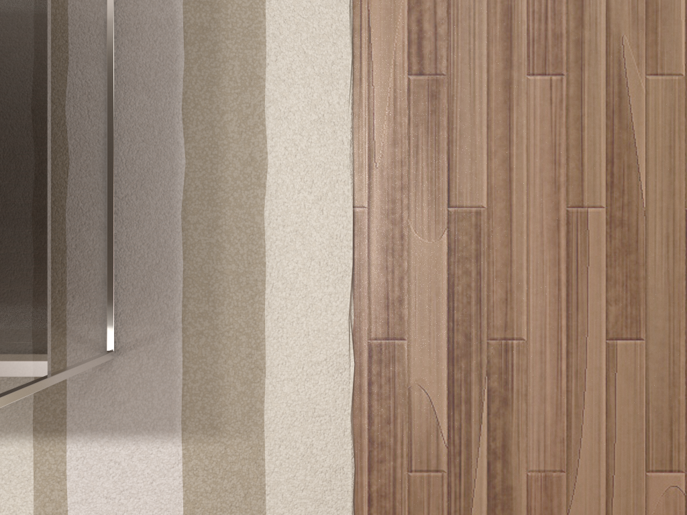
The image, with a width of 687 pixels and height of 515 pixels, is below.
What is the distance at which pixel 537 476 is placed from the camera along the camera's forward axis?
1.29 metres

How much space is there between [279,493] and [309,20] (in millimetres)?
1020

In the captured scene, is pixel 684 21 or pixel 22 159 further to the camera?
pixel 684 21

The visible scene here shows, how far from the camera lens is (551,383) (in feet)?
4.22

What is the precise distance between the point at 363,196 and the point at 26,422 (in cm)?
87

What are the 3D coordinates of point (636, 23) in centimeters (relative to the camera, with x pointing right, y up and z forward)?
(63, 51, 129)

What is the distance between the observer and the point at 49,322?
3.35ft

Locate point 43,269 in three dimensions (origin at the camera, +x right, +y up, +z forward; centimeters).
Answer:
(-51, -2, 102)

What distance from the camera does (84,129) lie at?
1.28m

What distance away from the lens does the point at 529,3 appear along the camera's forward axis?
1.29 m

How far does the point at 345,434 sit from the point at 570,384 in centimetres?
50

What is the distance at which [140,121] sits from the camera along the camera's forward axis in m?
1.28

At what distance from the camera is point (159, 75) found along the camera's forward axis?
1.28m

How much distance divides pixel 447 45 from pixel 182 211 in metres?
0.68

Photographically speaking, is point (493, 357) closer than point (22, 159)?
No

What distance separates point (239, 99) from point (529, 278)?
74cm

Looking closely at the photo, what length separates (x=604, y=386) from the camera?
1.29 meters

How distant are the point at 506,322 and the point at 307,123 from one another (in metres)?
0.61

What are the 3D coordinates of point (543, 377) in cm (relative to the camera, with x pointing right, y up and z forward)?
(43, -26, 129)

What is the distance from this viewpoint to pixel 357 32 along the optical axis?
1287 millimetres

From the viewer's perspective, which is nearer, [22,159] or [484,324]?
[22,159]
